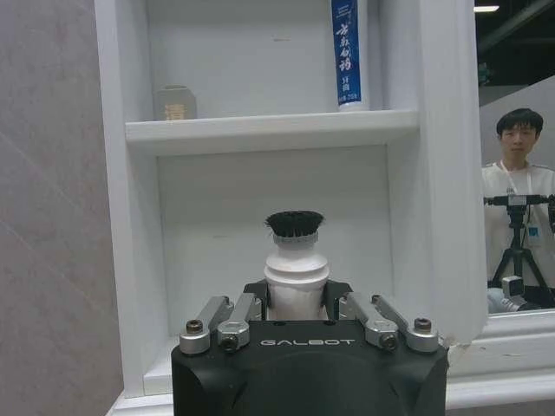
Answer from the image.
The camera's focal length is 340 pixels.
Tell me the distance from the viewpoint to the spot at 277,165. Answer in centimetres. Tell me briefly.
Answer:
The camera is separated from the spot at 277,165 by 38.5cm.
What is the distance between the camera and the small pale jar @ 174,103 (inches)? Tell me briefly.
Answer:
From the viewpoint of this photo, the small pale jar @ 174,103 is 12.6in away.
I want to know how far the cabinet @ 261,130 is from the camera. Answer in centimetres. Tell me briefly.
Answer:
The distance between the lens and the cabinet @ 261,130 is 29.3cm.
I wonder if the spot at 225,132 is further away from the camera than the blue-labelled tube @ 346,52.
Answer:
nope
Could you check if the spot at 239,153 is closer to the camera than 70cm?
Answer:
yep
